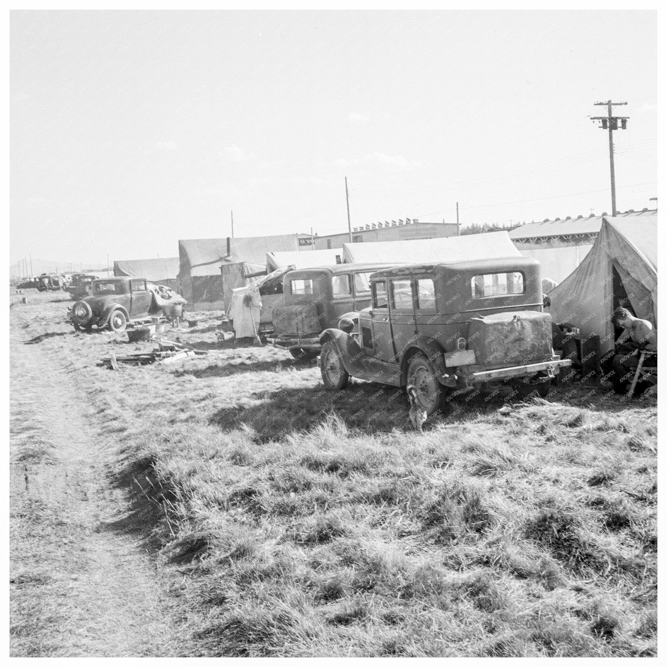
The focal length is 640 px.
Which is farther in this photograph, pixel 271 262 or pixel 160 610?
pixel 271 262

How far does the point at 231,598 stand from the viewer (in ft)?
12.7

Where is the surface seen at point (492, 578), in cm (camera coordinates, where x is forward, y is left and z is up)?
(379, -94, -145)

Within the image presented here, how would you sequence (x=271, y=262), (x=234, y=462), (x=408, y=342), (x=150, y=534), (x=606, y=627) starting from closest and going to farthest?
(x=606, y=627)
(x=150, y=534)
(x=234, y=462)
(x=408, y=342)
(x=271, y=262)

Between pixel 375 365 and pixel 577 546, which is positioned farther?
pixel 375 365

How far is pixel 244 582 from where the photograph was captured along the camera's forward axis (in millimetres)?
4027

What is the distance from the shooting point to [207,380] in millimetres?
11484

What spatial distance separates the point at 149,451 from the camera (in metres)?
6.88

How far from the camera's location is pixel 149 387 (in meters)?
11.1

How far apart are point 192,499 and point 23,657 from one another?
2.01 metres

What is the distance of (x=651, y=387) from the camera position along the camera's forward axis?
8.18 meters

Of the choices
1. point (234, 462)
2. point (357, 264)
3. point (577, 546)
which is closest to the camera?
point (577, 546)

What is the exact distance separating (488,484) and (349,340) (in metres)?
4.74

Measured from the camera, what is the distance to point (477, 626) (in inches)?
132

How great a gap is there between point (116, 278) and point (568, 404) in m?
17.0

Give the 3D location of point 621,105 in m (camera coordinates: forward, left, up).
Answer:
(27.66, -12.44, 9.86)

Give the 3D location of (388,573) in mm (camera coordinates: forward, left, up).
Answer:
(3910, -333, -1465)

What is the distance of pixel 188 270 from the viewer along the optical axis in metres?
28.3

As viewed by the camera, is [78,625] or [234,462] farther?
[234,462]

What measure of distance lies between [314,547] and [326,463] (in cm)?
152

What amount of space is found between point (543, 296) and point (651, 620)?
239 inches

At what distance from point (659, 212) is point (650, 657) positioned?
11.3 ft

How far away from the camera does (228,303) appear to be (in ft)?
73.6
